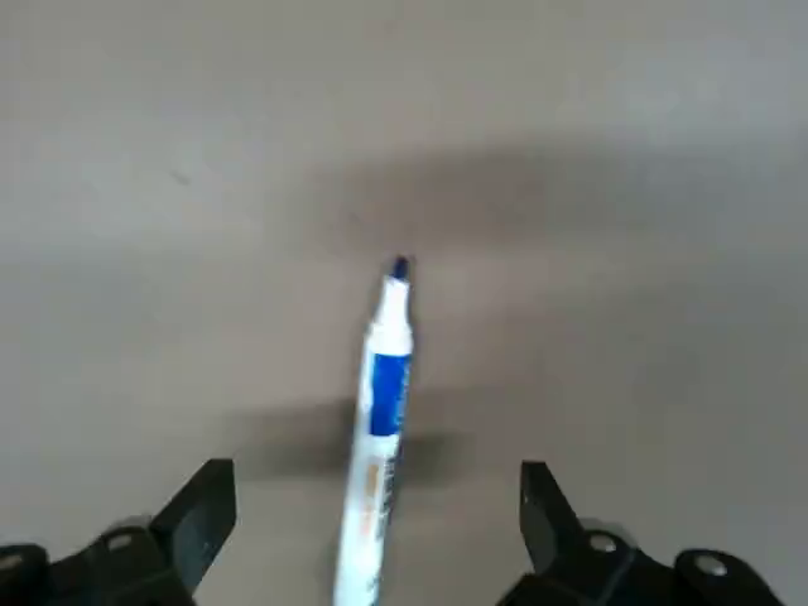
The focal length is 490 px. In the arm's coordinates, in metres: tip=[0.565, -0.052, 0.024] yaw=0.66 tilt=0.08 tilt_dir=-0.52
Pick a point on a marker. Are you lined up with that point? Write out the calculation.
Marker: at (379, 418)
Spot straight below the gripper: (381, 450)
Gap right in the picture ≈ -0.001 m
Gap up in the picture ≈ 0.012 m
Picture right, in the arm's axes = (cos(yaw), sin(yaw)) = (cos(0.66), sin(0.66)) = (0.790, 0.613)
Picture up, in the arm's axes = (-sin(yaw), cos(yaw)) = (-0.613, 0.790)
Move = gap right × picture right + gap up × picture up = -0.001 × (0.790, 0.613) + 0.012 × (-0.613, 0.790) = (-0.008, 0.009) m
New position = tip + move = (0.565, -0.052) + (-0.008, 0.009) = (0.557, -0.043) m
Length of the move = √((-0.008)² + 0.009²) = 0.012 m
Lined up (within 0.02 m)? 0.012 < 0.02, so yes
